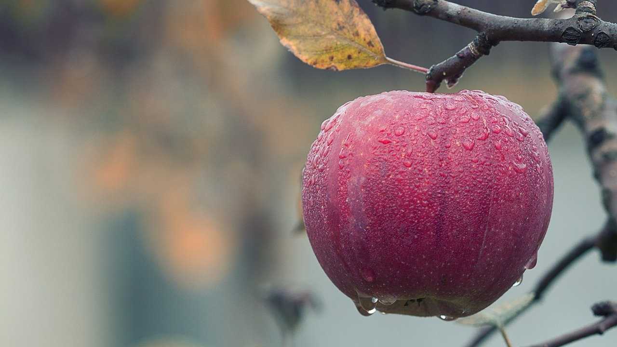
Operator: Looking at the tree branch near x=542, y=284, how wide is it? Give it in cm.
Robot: roughly 0.5 centimetres
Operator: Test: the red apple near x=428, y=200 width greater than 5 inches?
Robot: no
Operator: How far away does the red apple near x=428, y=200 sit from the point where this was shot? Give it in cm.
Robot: roughly 27.9 centimetres
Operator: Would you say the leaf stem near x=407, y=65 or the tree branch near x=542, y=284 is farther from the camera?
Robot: the tree branch
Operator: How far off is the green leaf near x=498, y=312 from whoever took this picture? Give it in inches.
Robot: roughly 14.1 inches
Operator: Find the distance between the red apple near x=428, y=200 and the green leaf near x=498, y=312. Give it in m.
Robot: roughly 0.096 metres
